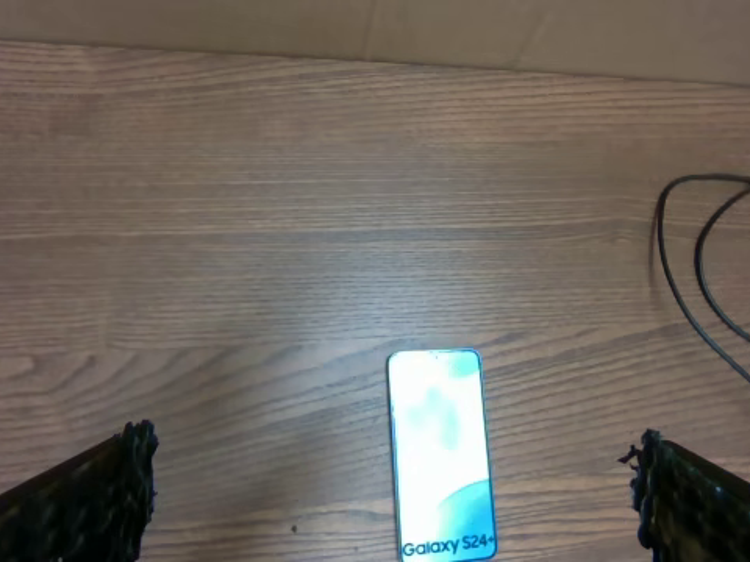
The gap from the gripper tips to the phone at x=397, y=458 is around 30.1 centimeters.
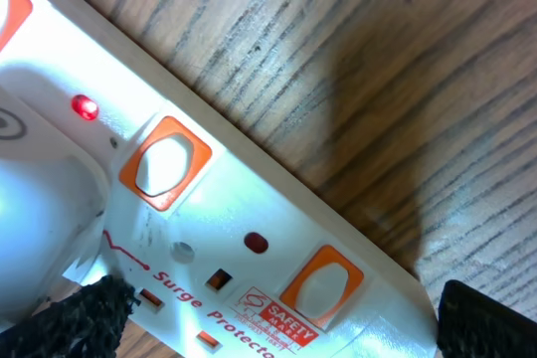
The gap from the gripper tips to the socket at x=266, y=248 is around 1.8 centimeters.
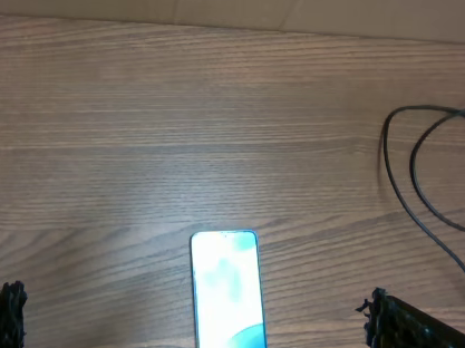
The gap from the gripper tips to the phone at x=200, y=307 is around 30.1 centimeters.
